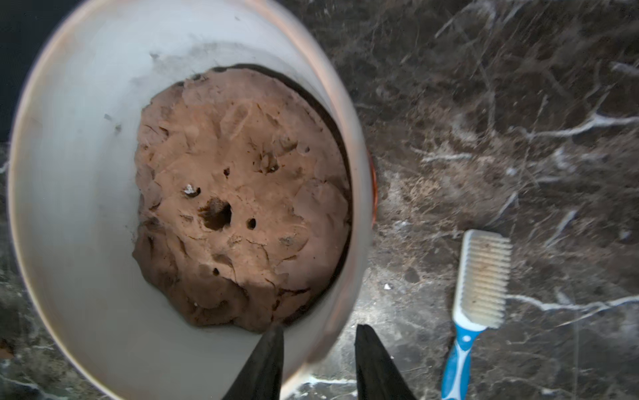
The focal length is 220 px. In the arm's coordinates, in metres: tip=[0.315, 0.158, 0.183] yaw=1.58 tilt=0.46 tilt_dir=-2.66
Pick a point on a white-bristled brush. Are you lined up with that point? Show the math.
White-bristled brush: pixel (487, 249)
Going straight down, the gripper lands at: (319, 329)
Error right in the image ~ 0.133 m
Error up in the image ~ 0.004 m
Image right, in the arm's axes = (cos(yaw), sin(yaw)) = (cos(1.58), sin(1.58)) = (-0.009, 1.000)
Image up, in the arm's axes = (-sin(yaw), cos(yaw)) = (-1.000, -0.009)
Move = error right * image right + error up * image up = 0.133 * (-0.009, 1.000) + 0.004 * (-1.000, -0.009) = (-0.005, 0.133) m
Target = tip + move = (0.315, 0.158) + (-0.005, 0.133) = (0.310, 0.291) m
Distance to move = sqrt((-0.005)**2 + 0.133**2) = 0.133 m
Lined up (within 0.02 m)? 0.133 >= 0.02, so no
